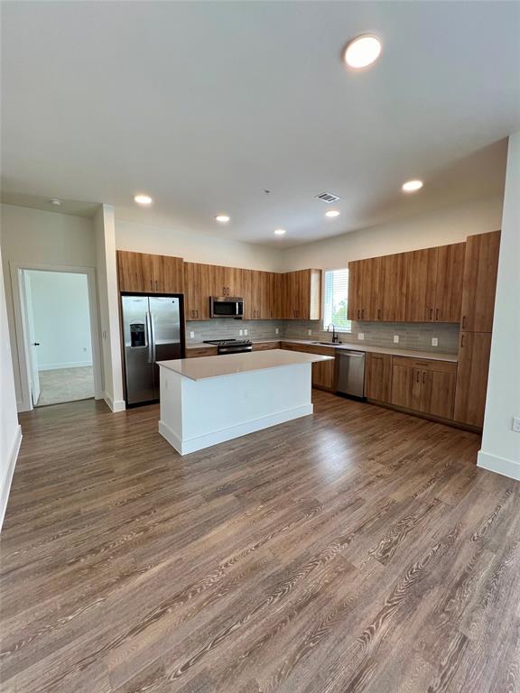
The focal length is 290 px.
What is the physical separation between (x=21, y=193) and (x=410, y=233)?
557cm

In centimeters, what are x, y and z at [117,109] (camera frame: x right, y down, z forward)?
(-106, -176, 215)

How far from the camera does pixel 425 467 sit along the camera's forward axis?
284cm

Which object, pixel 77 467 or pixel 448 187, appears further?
pixel 448 187

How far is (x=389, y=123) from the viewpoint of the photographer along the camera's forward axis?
2303 millimetres

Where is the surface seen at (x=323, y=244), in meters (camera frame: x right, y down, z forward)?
(1.35, -2.17, 6.12)

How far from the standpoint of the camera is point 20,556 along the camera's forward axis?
6.01 ft

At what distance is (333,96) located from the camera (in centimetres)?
202

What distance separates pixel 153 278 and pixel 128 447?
268 centimetres

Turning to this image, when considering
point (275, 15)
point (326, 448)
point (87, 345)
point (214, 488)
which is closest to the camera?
point (275, 15)

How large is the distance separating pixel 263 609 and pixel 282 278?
19.6 ft

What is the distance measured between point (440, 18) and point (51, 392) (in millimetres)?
6960

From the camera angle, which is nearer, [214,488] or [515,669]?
[515,669]

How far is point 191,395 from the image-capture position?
3121mm

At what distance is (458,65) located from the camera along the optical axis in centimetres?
177

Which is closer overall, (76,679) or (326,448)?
(76,679)

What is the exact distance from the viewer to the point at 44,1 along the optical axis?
4.60 ft

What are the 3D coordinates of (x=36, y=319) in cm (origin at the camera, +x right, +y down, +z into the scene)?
(-581, -69, 752)

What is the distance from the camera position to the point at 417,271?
4.24 metres

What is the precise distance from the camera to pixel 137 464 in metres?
2.92

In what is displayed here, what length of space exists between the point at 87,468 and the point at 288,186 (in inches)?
149

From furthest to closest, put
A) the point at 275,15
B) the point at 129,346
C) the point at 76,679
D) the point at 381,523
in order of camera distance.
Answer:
the point at 129,346
the point at 381,523
the point at 275,15
the point at 76,679

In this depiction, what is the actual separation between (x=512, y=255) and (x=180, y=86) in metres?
2.99
